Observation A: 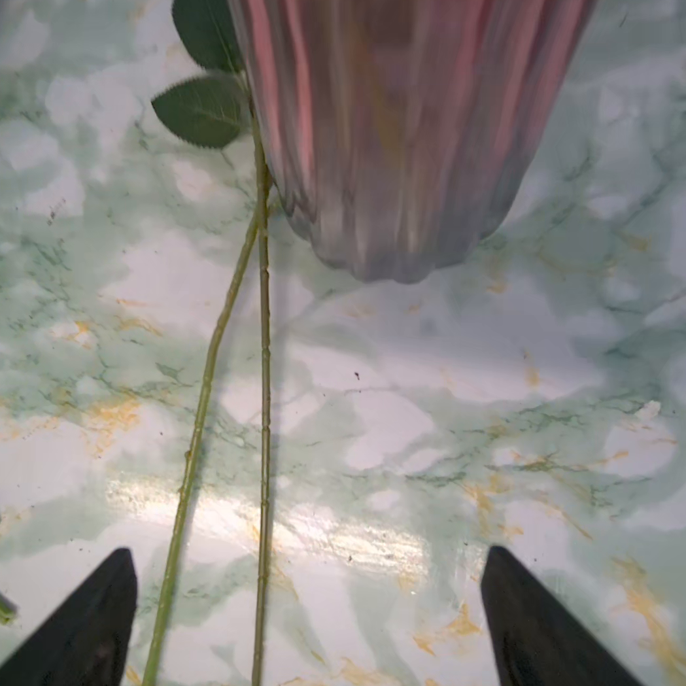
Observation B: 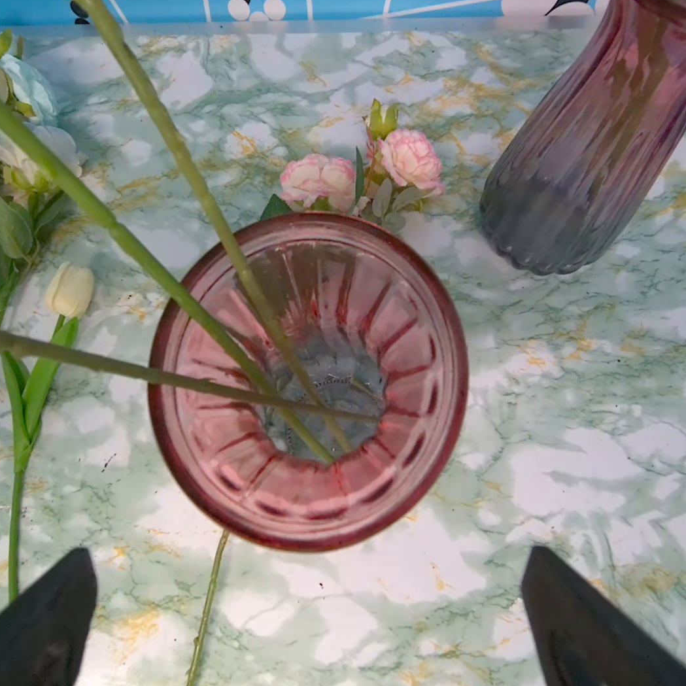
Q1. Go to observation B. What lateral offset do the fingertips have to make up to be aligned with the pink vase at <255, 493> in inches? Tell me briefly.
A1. Around 0.5in left.

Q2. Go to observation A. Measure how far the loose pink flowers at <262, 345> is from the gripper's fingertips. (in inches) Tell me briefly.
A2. Around 5.4in to the loose pink flowers at <262, 345>.

